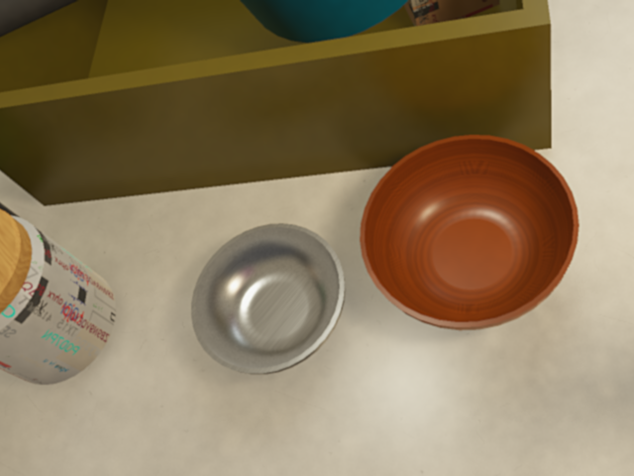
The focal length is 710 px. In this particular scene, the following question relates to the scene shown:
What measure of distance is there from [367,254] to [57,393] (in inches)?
9.55

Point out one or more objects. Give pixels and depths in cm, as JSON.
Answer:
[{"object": "bowl", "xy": [470, 232], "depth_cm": 46.7}, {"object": "jar", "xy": [15, 297], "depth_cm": 43.0}]

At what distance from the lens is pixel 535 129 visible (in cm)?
46.5

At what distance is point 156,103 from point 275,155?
91 mm

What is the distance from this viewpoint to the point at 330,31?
0.490 meters

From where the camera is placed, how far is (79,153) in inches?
20.48

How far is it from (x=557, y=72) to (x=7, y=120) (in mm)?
384

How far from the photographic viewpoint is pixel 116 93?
457mm

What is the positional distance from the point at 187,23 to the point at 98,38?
9.0 cm

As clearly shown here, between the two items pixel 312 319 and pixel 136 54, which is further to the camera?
pixel 136 54

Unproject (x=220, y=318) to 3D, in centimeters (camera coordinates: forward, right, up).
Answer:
(48.3, -6.5, -5.4)

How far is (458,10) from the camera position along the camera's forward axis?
544 millimetres

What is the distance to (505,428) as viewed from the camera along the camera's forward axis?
0.408m

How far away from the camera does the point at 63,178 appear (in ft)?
1.810

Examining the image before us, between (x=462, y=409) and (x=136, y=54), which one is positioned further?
(x=136, y=54)

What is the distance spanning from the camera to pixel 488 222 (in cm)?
46.6

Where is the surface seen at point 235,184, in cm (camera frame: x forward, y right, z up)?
(54.7, -6.2, 4.0)

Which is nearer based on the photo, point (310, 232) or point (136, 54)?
point (310, 232)
